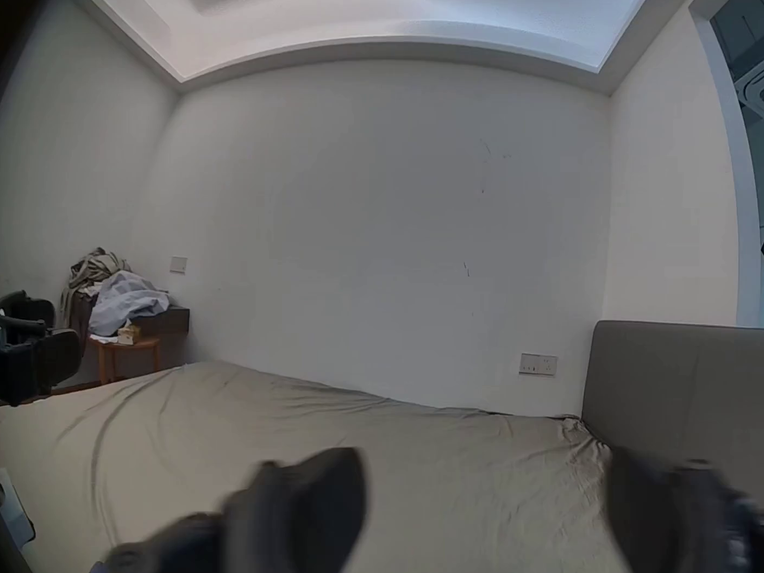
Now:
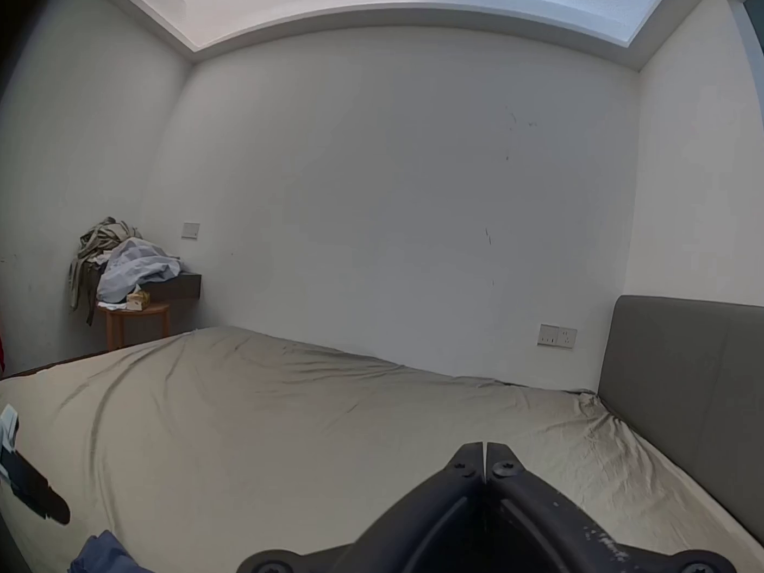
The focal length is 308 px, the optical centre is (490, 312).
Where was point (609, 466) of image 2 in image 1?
[590, 490]
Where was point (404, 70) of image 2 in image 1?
[382, 106]
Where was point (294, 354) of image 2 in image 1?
[282, 389]
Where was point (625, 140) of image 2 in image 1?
[599, 167]
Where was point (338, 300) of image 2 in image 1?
[323, 335]
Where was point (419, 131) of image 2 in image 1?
[398, 168]
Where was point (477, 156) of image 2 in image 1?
[454, 190]
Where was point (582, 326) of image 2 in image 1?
[563, 352]
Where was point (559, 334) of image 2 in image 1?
[540, 362]
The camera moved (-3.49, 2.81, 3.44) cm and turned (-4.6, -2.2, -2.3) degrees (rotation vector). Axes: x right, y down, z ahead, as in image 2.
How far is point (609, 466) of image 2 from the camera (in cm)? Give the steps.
In image 1: (590, 490)
Lens distortion: too large to triangulate
Depth by eye ≈ 74.0 cm
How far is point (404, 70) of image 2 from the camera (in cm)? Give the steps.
In image 1: (382, 106)
Lens distortion: too large to triangulate
Depth by eye ≈ 123.8 cm
